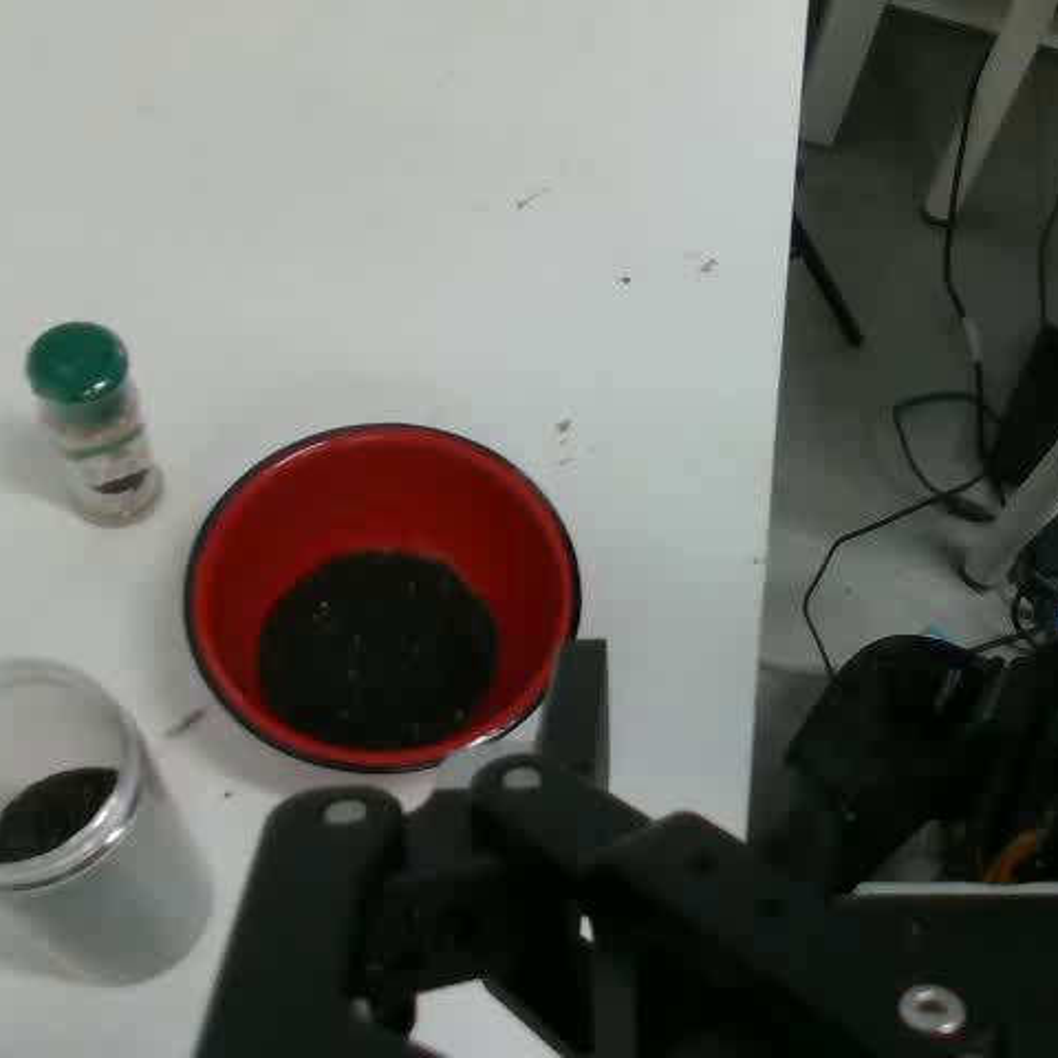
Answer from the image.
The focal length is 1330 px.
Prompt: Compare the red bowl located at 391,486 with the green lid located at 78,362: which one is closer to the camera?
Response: the green lid

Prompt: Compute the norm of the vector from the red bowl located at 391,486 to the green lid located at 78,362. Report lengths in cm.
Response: 13.4 cm

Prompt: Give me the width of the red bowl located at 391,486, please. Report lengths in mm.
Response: 151 mm

